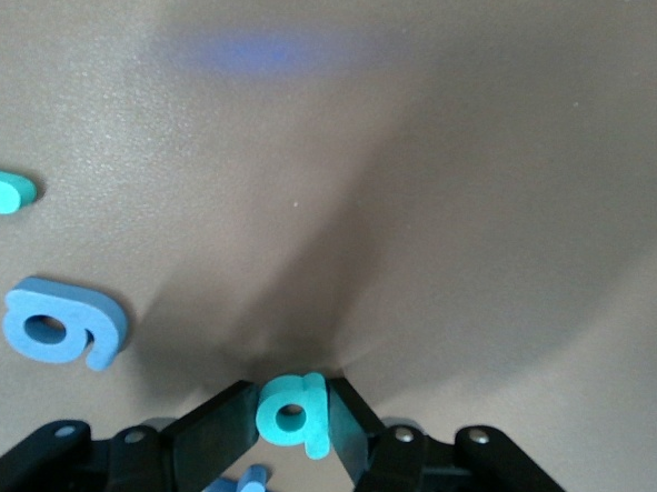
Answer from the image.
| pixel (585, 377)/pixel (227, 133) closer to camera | pixel (227, 133) |
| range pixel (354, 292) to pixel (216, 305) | 4.4 cm |
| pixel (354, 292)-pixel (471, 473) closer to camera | pixel (471, 473) |
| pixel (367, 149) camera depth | 12.3 cm |
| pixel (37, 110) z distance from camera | 11.1 cm |
